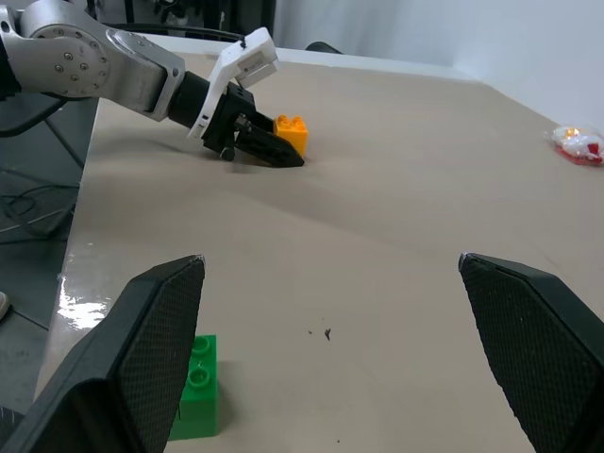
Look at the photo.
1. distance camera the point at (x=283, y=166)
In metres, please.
0.379 metres
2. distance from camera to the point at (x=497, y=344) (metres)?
0.083 metres
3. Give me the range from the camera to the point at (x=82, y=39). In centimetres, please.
27.2 centimetres
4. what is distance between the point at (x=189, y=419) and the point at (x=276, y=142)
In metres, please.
0.263 metres
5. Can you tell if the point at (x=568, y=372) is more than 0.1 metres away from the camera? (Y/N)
N
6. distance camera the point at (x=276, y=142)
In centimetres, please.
36.2 centimetres
